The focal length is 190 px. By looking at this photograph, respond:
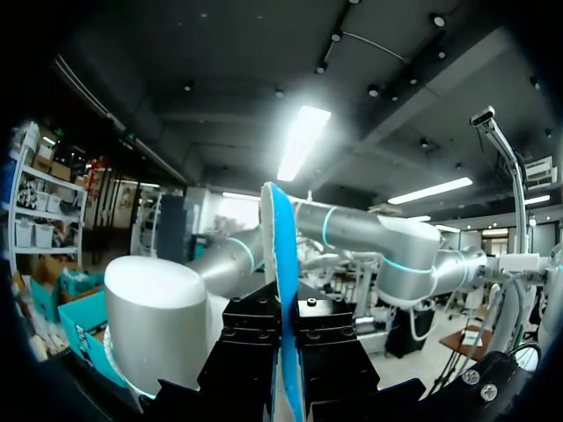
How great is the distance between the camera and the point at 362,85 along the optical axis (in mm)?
1762

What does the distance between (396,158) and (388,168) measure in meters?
0.663

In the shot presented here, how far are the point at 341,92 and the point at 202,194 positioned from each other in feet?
15.356

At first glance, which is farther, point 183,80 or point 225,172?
point 225,172

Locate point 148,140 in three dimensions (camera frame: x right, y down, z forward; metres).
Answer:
(-2.762, -1.516, 2.694)

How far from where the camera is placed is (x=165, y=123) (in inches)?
116.07

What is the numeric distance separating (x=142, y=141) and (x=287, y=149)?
9.718ft

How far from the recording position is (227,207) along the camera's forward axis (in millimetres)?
5407

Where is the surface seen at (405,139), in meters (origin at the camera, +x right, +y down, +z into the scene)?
(2.077, -1.360, 2.594)

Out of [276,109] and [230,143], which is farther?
[230,143]

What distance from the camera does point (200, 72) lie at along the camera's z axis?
178.6cm

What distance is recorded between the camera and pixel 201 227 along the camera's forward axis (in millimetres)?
5257

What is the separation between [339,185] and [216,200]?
3.645 m

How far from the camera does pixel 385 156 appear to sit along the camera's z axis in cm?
285.3

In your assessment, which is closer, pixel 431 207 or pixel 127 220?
pixel 127 220

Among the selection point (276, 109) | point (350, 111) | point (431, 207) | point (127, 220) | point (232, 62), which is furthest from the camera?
point (431, 207)

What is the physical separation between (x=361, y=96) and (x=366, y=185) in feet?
9.541

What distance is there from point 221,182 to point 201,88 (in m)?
3.185

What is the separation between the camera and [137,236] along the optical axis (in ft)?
10.893

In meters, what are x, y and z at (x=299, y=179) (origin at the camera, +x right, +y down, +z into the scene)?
(0.337, -1.002, 5.018)

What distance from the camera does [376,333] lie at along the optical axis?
5.188 feet

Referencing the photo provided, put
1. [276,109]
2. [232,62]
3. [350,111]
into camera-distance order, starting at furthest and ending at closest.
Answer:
[276,109], [350,111], [232,62]

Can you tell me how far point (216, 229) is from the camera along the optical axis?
532.7 centimetres
